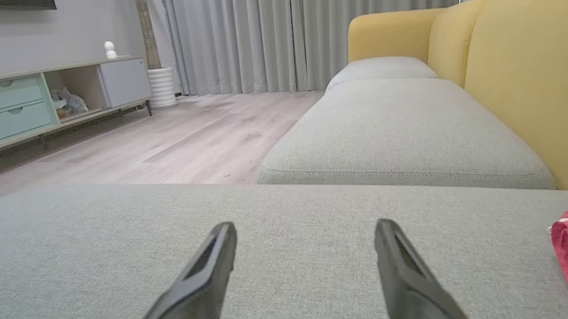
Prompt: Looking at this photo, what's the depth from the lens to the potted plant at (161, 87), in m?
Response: 3.370 meters.

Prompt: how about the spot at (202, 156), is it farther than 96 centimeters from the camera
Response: Yes.

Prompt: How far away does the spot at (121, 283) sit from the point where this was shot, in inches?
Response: 11.4 inches.

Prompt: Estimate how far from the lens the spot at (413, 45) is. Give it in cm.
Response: 261.7 centimeters.

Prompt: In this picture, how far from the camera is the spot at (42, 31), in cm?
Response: 256.9 centimeters.

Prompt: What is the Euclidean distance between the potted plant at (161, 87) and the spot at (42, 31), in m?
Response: 0.998 meters.

